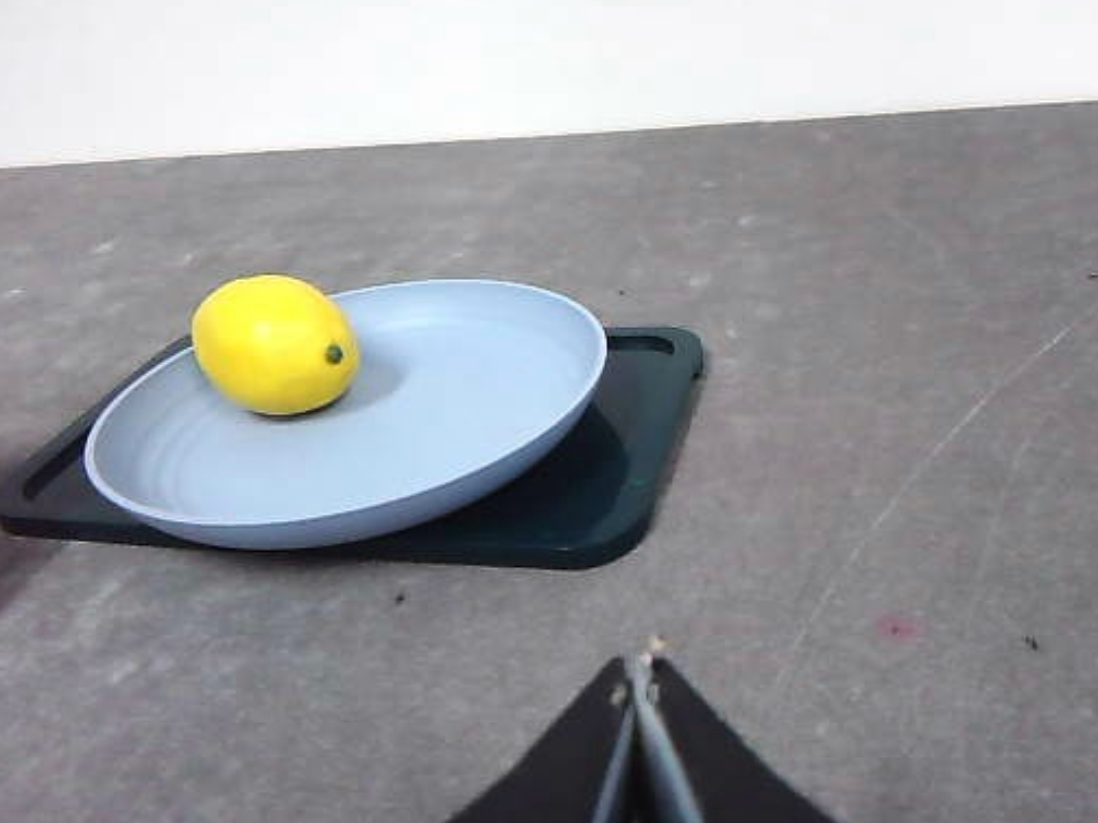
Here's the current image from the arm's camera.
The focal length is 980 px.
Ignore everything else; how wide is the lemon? About 6.3 cm.
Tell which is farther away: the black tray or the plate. The plate lies farther out.
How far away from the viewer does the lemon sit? Roughly 38.4 cm.
